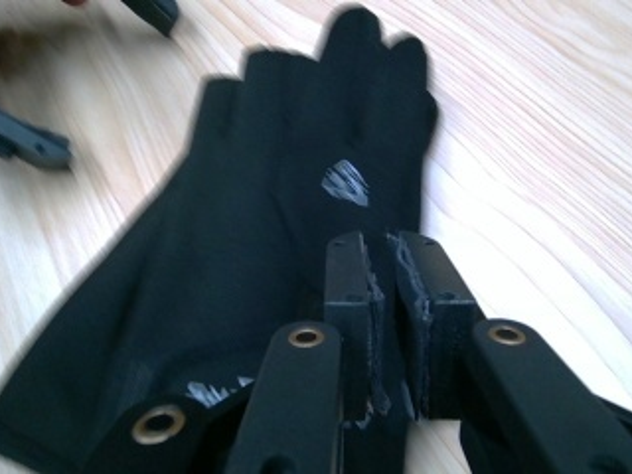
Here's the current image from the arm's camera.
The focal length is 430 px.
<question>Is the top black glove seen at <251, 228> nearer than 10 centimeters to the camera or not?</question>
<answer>No</answer>
